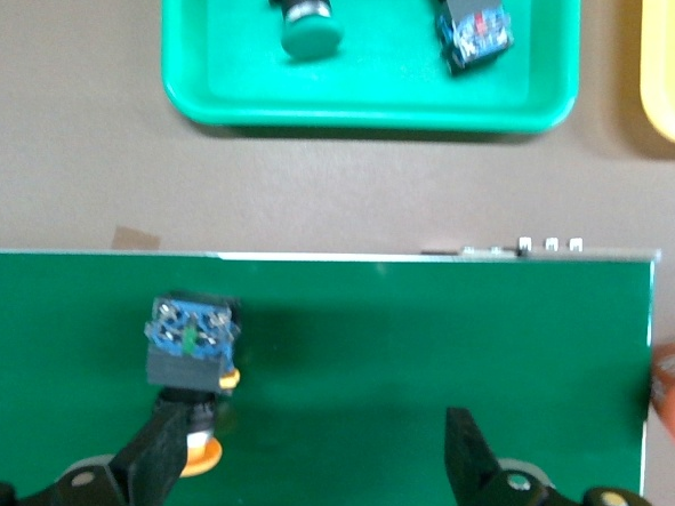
How far is it from the spot at pixel 382,151 over to the spot at pixel 557,203? (in centimeters) Tell me briefly. Close to 12.5 cm.
The spot at pixel 336,239 from the spot at pixel 322,224, distance? (in centimeters) Tell me briefly. It comes to 1.3 cm.
The spot at pixel 336,239 — depth? (in centimeters) Tell me briefly. Roughly 29.2 cm from the viewpoint.
Is distance camera to the spot at pixel 0,240 smaller than 12 cm? Yes or no? No
Is the spot at pixel 645,276 or is the spot at pixel 557,203 the farther one from the camera? Tell me briefly. The more distant is the spot at pixel 557,203.
Depth estimate for the spot at pixel 382,151, please. (in centimeters) Tell me briefly. 29.1 cm.
